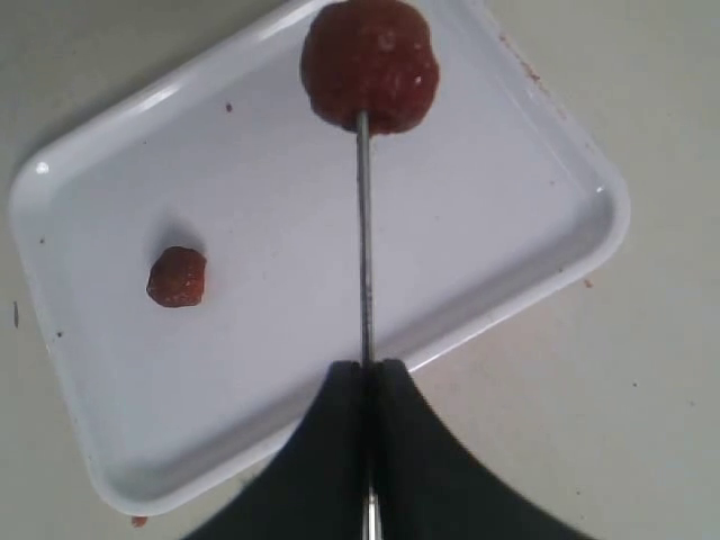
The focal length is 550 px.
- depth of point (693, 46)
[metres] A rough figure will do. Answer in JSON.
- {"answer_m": 0.26}
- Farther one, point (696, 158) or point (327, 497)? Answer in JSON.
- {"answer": "point (696, 158)"}
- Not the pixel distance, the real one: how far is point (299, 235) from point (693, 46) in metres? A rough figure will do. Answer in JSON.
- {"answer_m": 0.20}
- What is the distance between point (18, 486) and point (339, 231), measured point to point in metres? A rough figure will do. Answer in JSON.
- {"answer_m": 0.19}
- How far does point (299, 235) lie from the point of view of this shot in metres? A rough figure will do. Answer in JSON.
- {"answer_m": 0.27}
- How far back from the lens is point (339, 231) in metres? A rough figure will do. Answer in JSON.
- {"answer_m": 0.26}
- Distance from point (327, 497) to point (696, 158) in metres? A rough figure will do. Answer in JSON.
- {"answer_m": 0.24}
